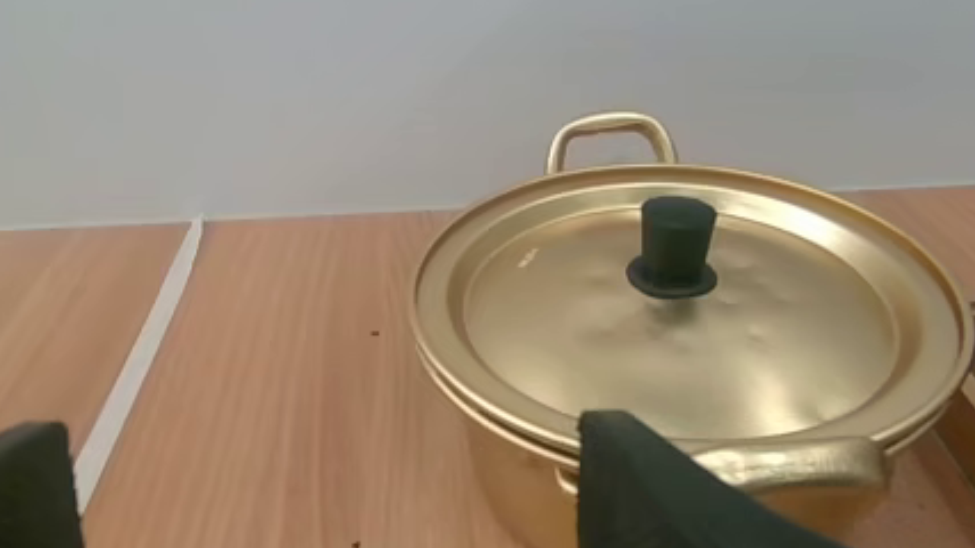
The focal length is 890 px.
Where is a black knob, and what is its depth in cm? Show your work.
Location: (677, 222)
Edge pixels: (672, 197), (672, 297)
Size in the image = 297 - 197 = 100 px
True size ≈ 3.1 cm
Depth = focal length × true size / size in the image = 890 × 3.1 / 100 = 27.6 cm
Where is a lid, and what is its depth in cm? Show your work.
Location: (718, 302)
Edge pixels: (454, 221), (927, 422)
Size in the image = √((927 - 454)² + (422 - 221)²) = 514 px
True size ≈ 16.6 cm
Depth = focal length × true size / size in the image = 890 × 16.6 / 514 = 28.7 cm
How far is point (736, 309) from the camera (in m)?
0.270
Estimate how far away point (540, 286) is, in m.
0.294
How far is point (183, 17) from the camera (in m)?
0.450
